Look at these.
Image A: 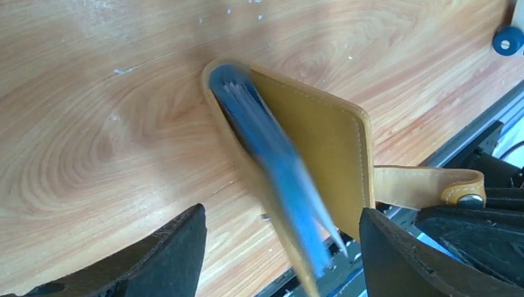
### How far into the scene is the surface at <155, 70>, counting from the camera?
~0.159 m.

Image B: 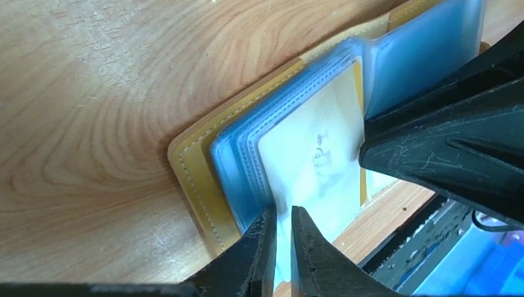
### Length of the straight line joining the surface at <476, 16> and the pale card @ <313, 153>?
~0.122 m.

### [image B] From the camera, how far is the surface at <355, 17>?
~0.151 m.

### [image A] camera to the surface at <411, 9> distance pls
~0.264 m.

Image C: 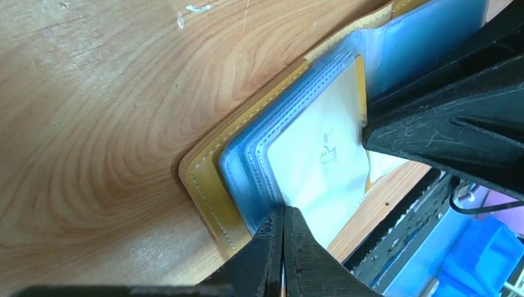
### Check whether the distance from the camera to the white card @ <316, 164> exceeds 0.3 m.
No.

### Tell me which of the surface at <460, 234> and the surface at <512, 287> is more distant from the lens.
The surface at <512, 287>.

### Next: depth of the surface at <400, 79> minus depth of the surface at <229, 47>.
~0.064 m.

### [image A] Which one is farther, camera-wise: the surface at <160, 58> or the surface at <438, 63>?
The surface at <438, 63>.

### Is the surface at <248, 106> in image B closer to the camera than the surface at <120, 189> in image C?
No.

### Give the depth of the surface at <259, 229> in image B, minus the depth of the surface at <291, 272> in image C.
0.029 m.

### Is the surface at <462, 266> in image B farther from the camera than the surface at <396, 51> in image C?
Yes.

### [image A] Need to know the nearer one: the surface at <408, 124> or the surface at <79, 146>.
The surface at <79, 146>.

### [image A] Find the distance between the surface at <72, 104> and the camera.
~0.143 m.

